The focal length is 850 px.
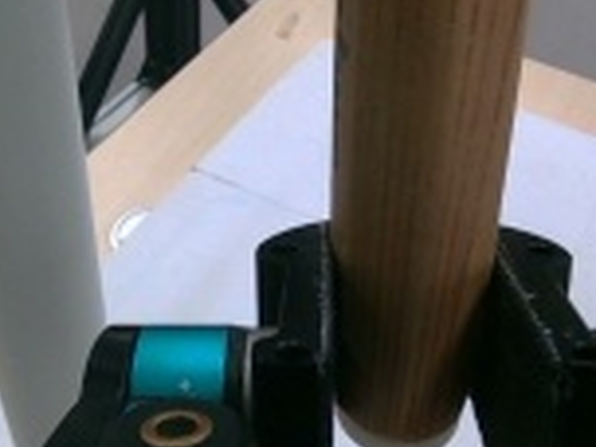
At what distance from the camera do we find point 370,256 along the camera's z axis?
9.4cm

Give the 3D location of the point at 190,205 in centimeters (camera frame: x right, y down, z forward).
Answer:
(-7.0, -1.1, 56.2)

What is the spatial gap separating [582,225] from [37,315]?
51.1 cm

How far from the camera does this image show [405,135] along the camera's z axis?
0.086m

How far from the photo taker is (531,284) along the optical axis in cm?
9.0

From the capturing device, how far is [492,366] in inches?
3.76

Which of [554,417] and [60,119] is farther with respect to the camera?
[60,119]

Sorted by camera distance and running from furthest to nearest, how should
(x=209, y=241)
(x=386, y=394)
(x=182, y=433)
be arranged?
(x=209, y=241) > (x=386, y=394) > (x=182, y=433)

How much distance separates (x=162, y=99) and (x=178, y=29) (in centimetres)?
96.6

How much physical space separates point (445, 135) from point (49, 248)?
0.196 feet

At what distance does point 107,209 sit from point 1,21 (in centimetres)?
48.0

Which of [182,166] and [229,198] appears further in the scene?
[182,166]

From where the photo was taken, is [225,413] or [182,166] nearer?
[225,413]

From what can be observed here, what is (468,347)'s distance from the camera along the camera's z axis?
3.93 inches

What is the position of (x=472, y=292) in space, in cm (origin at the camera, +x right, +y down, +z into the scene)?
(2.0, 0.8, 9.5)

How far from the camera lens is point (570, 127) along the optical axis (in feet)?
2.220

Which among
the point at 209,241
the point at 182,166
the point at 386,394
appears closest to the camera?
the point at 386,394

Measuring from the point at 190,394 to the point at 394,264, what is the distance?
0.027 meters

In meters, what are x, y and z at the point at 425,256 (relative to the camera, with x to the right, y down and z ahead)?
(0.014, 0.004, 0.092)

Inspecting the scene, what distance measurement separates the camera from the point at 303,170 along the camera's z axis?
59.5cm

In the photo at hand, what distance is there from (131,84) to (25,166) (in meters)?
1.705

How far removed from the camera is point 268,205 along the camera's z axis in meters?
0.567

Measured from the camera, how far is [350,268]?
9.6 centimetres
